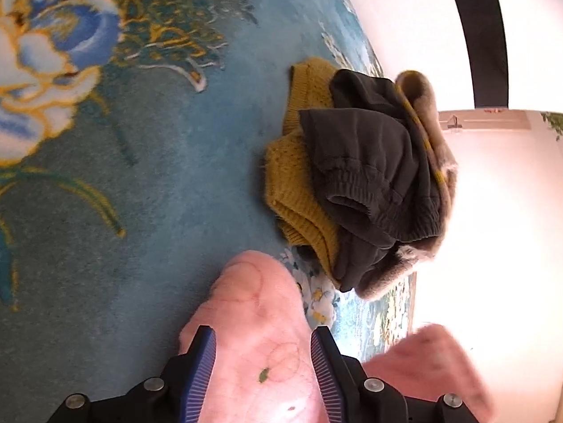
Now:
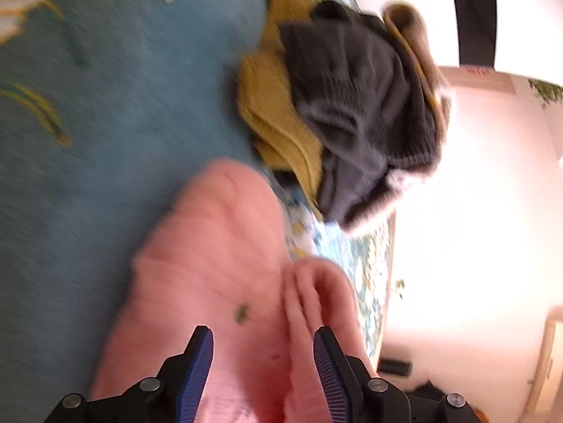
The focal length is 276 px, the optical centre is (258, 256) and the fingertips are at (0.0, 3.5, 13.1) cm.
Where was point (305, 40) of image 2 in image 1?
[322, 128]
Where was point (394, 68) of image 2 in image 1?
[403, 147]
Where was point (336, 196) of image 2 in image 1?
[352, 267]
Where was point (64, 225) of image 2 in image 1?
[123, 302]
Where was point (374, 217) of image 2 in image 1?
[386, 285]
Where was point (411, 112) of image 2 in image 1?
[418, 190]
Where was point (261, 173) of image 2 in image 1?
[285, 254]
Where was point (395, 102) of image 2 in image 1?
[404, 181]
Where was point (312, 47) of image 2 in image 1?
[328, 136]
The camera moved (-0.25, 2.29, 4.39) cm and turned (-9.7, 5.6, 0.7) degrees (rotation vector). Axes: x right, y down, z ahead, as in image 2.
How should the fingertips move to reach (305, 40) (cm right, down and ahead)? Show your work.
Match in image 1: (322, 128)
Lens distortion: too large to triangulate
Depth by eye: about 18.2 cm
Right of the camera: about 4.0 cm
Down from the camera: about -18.8 cm
Offset = (right, down, depth) - fingertips = (4.0, -18.8, 18.2) - (0.0, 3.5, 13.1) = (4.0, -22.3, 5.1) cm
Between the fingers? no
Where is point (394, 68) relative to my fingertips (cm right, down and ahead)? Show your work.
Match in image 1: (403, 147)
Lens distortion: too large to triangulate
Depth by eye: about 19.3 cm
Right of the camera: about 12.9 cm
Down from the camera: about -18.0 cm
Offset = (right, down, depth) - fingertips = (12.9, -18.0, 19.3) - (0.0, 3.5, 13.1) = (12.9, -21.5, 6.2) cm
Between the fingers? no
